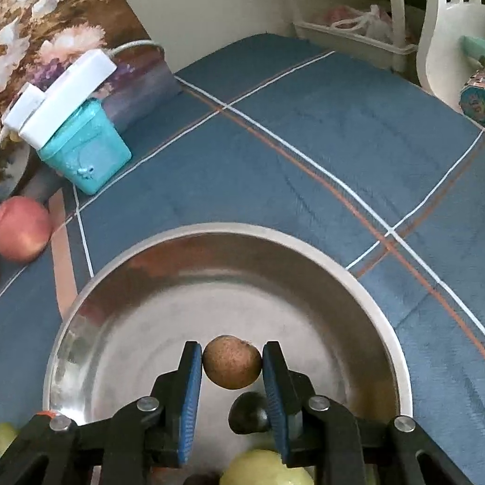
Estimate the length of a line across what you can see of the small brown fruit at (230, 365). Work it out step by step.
Actual size ≈ 2.3 cm
Endpoints: (223, 388), (239, 338)
Apparent size = sqrt((239 - 223)^2 + (388 - 338)^2) = 52 px
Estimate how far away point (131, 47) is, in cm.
23.8
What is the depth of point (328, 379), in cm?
14.6
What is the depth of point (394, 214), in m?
0.171
